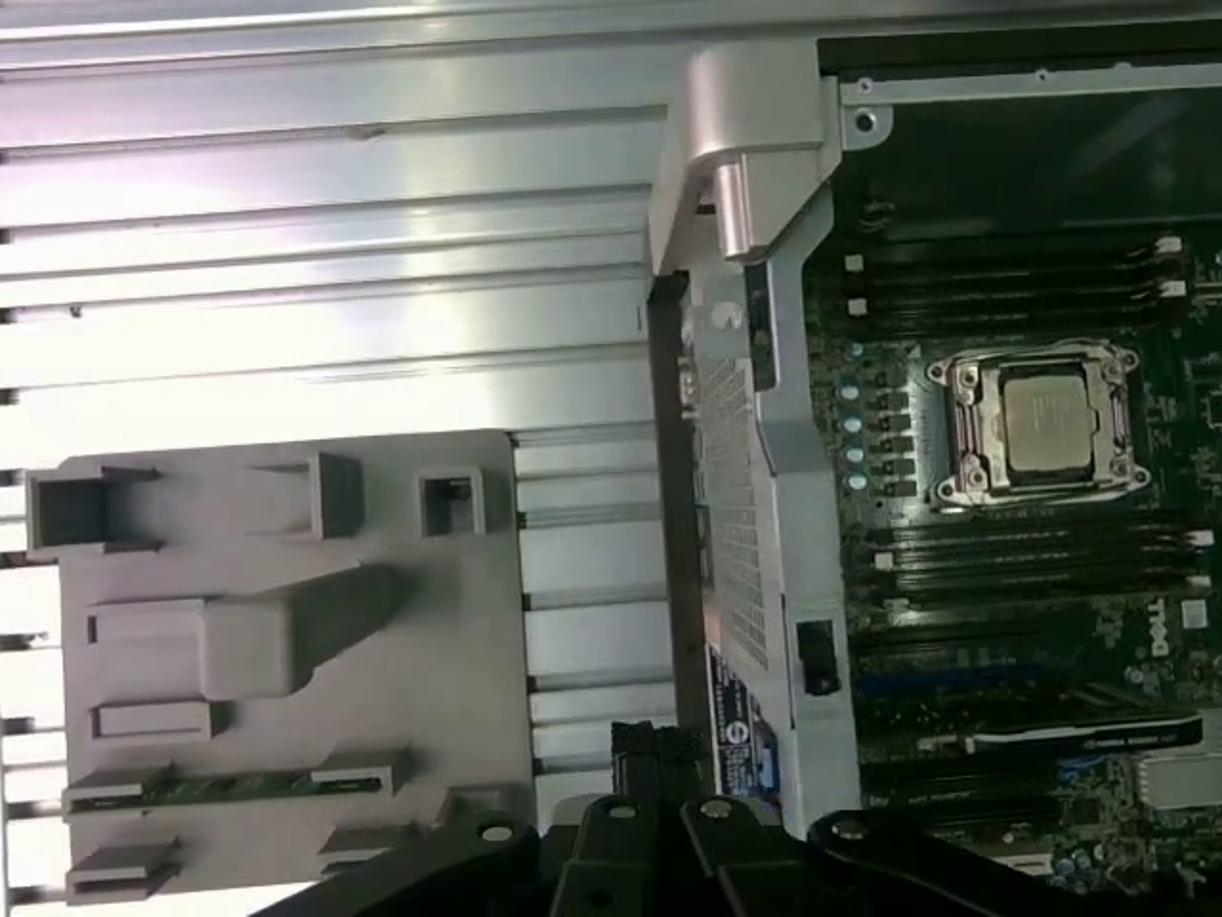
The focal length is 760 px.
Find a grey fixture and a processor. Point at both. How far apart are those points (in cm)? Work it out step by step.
Grey fixture: pixel (478, 629), depth: about 36.0 cm
Processor: pixel (1047, 421), depth: about 35.0 cm
Gap in the image plane: about 28.4 cm
Depth gap = 36.0 - 35.0 = 1.0 cm
Straight-line distance = sqrt(gap in the image plane^2 + depth gap^2) = sqrt(28.4^2 + 1.0^2) = 28.4 cm
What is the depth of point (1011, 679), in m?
0.34
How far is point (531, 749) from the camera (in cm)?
36.0
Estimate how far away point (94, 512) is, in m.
0.35
